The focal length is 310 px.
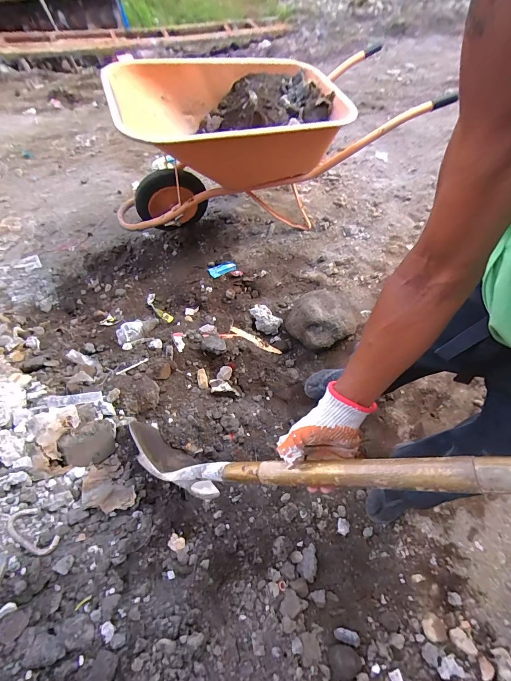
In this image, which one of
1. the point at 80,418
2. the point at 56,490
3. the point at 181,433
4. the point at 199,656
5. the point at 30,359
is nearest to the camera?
the point at 199,656

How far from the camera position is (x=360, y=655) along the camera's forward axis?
2.240 ft

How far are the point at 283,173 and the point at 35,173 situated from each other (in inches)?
58.20

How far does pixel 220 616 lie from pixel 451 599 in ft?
1.912

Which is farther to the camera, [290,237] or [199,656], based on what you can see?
[290,237]

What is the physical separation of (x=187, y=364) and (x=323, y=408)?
2.276ft

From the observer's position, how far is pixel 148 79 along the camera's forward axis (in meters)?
1.224

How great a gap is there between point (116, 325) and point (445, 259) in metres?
1.080

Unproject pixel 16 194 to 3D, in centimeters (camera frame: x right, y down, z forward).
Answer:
(-129.3, -78.9, 169.3)

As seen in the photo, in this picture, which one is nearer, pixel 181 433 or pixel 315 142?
pixel 181 433

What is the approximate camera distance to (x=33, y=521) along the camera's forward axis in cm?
65.2

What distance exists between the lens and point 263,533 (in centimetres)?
81.5

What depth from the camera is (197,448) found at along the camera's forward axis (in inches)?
35.40

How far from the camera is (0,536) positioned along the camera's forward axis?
613 millimetres

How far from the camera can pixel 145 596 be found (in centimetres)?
63.9

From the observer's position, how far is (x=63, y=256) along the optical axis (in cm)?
144.9

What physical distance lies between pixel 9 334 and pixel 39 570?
0.879m

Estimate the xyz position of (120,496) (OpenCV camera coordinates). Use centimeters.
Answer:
(-32.4, 37.5, 75.3)

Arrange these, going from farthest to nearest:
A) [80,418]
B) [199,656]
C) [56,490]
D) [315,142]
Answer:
[315,142]
[80,418]
[56,490]
[199,656]

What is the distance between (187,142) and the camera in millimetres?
988

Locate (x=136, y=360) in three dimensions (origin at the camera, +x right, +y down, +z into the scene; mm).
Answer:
(-385, 66, 1011)

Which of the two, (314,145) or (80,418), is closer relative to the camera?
(80,418)

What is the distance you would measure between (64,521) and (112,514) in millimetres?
95
